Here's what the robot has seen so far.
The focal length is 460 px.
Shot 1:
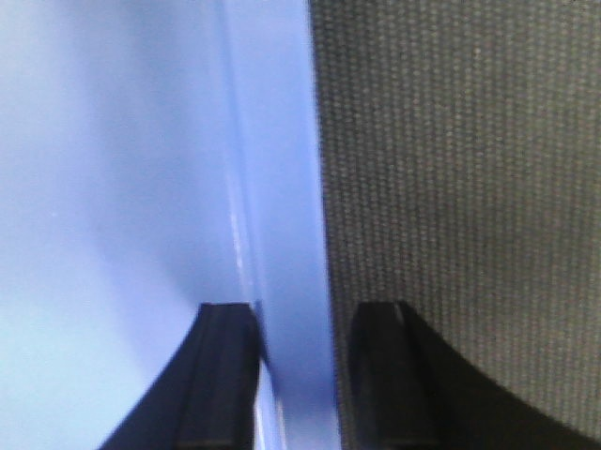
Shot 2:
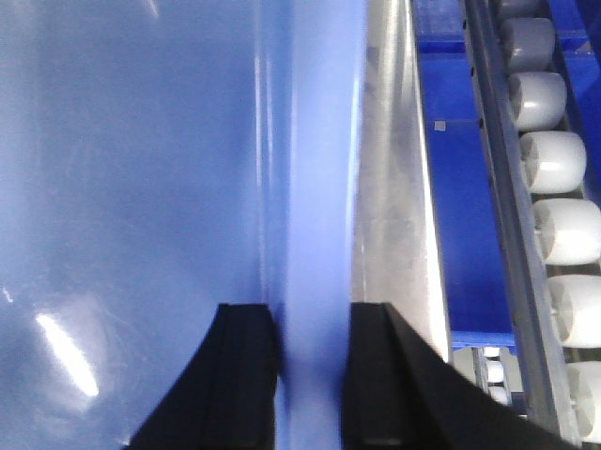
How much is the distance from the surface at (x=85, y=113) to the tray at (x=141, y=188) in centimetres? approximately 4.8 centimetres
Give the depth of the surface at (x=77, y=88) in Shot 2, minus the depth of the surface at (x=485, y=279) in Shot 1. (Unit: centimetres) 10.0 centimetres
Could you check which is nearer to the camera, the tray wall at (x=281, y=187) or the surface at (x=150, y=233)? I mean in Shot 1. the tray wall at (x=281, y=187)
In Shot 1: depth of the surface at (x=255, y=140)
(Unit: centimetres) approximately 8.8 centimetres
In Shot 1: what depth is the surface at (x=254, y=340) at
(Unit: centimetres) approximately 9.7 centimetres
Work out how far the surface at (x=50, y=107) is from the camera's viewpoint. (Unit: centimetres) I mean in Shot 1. approximately 11.2 centimetres
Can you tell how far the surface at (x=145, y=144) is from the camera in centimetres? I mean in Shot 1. approximately 11.5 centimetres
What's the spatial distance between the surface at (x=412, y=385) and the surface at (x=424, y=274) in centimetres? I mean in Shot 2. approximately 12.9 centimetres
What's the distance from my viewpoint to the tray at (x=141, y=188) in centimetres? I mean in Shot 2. approximately 21.1 centimetres
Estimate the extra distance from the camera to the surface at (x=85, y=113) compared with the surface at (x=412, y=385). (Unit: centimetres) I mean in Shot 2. approximately 14.4 centimetres
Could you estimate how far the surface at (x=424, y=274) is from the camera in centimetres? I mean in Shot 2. approximately 20.2 centimetres
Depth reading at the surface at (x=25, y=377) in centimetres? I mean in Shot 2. approximately 20.3 centimetres
